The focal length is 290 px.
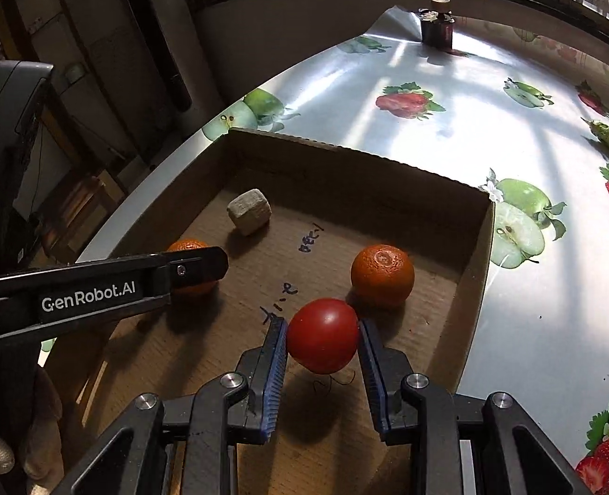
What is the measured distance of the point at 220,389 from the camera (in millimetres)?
74

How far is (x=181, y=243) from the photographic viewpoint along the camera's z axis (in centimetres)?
17.0

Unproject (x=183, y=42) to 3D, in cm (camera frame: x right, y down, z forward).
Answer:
(-72.8, -119.5, 126.3)

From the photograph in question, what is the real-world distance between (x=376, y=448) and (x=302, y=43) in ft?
5.111

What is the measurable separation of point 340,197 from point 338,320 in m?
0.108

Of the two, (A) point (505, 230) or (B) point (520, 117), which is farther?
(B) point (520, 117)

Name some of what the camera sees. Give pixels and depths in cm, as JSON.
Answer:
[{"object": "tomato", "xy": [323, 336], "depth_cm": 10.6}]

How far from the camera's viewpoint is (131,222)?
0.210m

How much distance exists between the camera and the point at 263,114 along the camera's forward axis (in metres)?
0.276

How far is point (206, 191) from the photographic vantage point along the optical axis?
0.725 feet

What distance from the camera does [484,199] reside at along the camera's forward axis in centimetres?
13.6

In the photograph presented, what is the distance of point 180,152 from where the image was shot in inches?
9.36

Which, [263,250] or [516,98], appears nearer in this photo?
[263,250]

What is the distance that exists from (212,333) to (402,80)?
1.128 feet

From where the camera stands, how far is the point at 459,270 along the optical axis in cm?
15.2

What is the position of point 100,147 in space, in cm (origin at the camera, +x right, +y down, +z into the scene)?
(-131.2, -63.7, 141.8)

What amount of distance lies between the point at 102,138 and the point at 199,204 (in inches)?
71.16

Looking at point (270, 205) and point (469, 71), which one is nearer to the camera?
point (270, 205)
